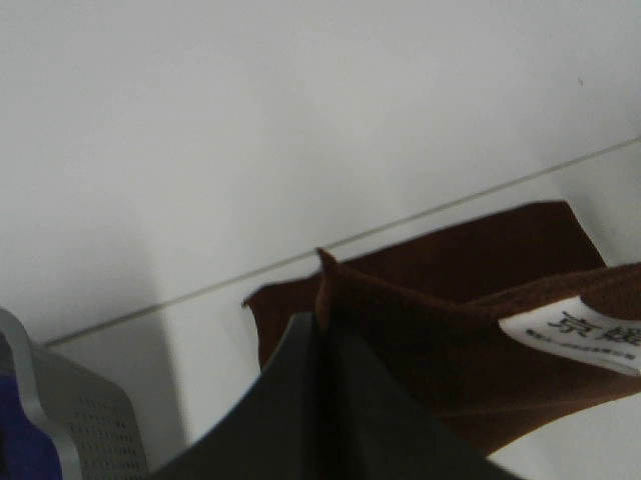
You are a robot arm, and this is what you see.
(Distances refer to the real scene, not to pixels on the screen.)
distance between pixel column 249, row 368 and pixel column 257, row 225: 5.7 in
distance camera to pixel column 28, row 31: 25.9 in
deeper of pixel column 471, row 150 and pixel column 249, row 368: pixel column 471, row 150
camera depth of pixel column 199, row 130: 22.5 in
